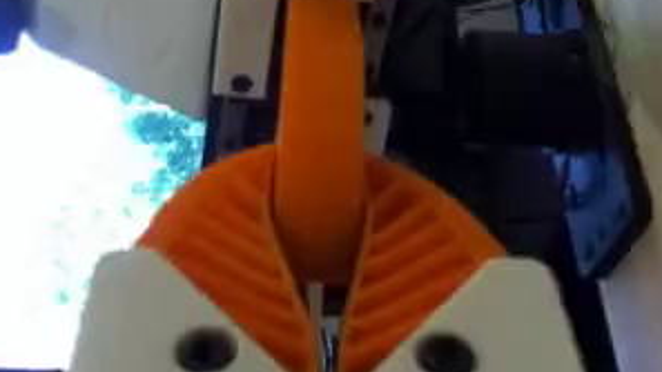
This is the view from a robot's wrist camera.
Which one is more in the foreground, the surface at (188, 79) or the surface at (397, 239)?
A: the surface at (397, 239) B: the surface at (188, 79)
A

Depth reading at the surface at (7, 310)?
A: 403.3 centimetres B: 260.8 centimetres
B

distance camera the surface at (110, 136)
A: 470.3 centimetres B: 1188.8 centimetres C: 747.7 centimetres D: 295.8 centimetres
D

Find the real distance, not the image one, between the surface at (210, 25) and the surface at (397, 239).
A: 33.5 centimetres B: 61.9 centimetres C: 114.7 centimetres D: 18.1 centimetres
D

